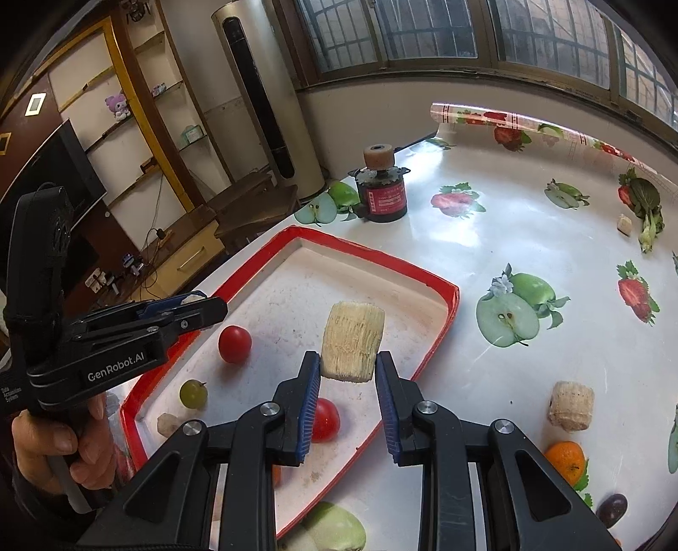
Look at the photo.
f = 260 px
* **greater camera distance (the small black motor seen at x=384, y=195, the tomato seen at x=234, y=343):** the small black motor
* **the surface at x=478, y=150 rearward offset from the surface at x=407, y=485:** 26 cm
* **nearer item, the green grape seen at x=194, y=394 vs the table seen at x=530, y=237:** the green grape
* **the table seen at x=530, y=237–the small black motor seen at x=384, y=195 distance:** 18 cm
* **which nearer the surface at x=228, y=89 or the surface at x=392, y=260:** the surface at x=392, y=260
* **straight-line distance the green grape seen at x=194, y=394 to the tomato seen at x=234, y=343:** 6 cm
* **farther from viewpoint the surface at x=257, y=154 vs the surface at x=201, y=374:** the surface at x=257, y=154
